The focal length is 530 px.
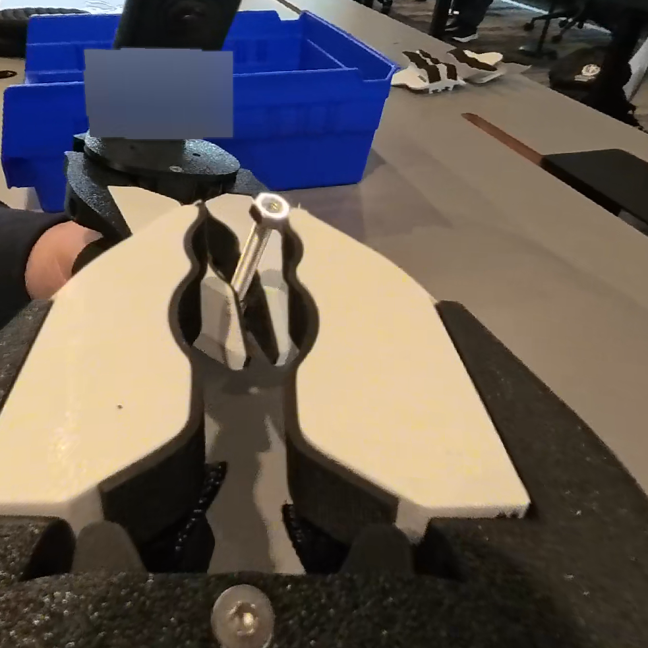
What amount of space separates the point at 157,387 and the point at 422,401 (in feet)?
0.124

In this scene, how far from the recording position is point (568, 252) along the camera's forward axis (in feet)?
1.366

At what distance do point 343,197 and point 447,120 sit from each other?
0.769ft

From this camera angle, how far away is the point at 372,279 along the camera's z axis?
0.102m

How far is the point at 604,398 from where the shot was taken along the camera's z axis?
1.016 feet

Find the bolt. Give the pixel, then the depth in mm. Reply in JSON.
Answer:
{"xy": [252, 260], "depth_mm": 160}

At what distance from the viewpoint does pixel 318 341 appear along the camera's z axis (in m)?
0.087

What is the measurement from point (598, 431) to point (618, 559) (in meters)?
0.248

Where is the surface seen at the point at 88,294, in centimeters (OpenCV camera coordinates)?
(-4.3, -0.5, 9.0)

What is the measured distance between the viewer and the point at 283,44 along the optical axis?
0.535 meters

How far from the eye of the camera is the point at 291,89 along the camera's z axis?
36.5cm

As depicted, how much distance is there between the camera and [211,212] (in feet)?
0.670

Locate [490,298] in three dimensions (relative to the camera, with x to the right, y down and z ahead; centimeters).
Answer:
(10.3, -2.0, 36.2)

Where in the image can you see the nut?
[271, 206]

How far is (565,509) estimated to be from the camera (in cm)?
7.0

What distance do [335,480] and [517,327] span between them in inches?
11.61
